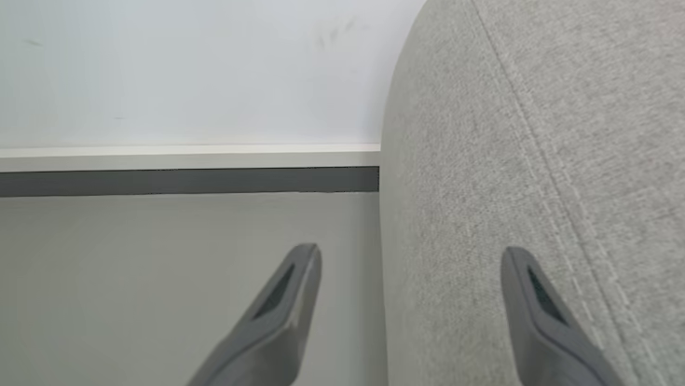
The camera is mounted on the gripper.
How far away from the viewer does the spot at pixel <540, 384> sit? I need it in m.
0.074 m
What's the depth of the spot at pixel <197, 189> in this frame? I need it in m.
0.596 m
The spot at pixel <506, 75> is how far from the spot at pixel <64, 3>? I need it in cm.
43.9 cm
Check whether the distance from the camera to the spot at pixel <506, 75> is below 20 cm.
yes
